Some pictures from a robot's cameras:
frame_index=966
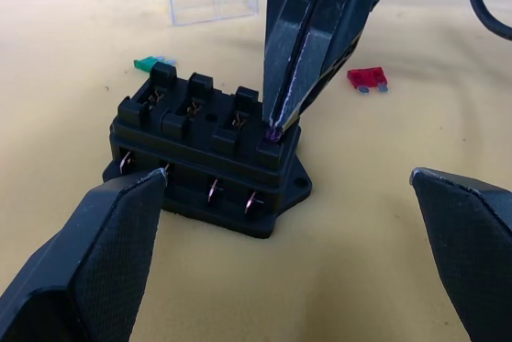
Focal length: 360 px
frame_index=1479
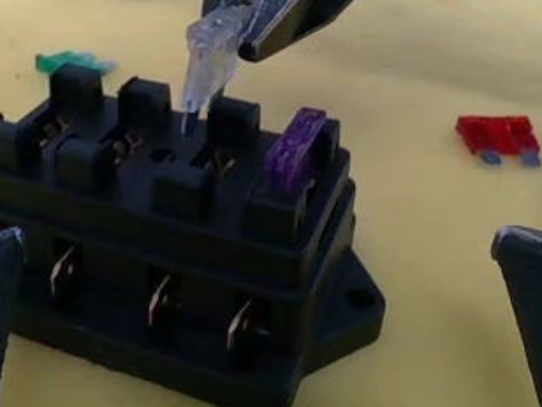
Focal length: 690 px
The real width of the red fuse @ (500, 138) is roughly 0.02 metres.
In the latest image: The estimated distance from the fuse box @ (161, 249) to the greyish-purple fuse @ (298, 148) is 0.03 metres.
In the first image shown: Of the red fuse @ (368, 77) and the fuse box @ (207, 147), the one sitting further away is the red fuse.
